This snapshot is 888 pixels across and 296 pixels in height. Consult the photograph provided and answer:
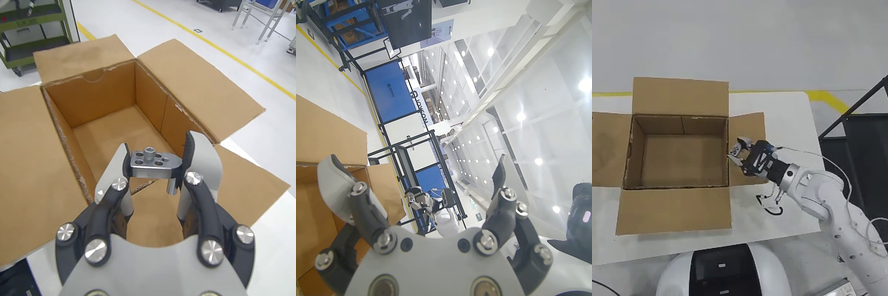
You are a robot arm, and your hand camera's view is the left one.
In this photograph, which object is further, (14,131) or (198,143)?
(14,131)

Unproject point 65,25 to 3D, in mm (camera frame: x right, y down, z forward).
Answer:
(-766, -1122, 1364)

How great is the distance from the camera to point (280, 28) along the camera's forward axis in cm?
245.6

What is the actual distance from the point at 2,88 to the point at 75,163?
5.457 ft

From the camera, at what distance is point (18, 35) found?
1.40 meters

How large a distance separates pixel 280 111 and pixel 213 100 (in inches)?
66.62

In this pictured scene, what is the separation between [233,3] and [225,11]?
0.19 meters

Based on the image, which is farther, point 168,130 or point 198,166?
point 168,130

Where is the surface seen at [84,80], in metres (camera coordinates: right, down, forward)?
(-0.152, -0.160, 0.366)

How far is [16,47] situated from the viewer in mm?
1418

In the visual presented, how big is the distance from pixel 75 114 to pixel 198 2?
13.093 feet

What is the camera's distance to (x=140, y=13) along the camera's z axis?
2350 millimetres

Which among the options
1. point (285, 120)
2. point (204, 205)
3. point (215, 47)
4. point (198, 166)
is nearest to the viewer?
point (204, 205)

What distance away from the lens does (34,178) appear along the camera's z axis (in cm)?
22.4

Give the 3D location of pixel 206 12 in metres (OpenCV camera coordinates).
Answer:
(1.074, -2.530, 2.589)

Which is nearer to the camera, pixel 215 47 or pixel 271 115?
pixel 271 115

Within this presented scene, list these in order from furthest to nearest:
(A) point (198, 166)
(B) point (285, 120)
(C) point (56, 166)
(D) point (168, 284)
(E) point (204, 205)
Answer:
(B) point (285, 120), (C) point (56, 166), (A) point (198, 166), (E) point (204, 205), (D) point (168, 284)

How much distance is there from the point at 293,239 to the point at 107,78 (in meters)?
0.61

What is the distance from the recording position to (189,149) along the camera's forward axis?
0.345 ft

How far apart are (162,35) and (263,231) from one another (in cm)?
242.0

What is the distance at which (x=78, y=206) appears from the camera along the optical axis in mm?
210

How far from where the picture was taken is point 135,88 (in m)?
0.46

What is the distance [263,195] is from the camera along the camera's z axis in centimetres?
18.2
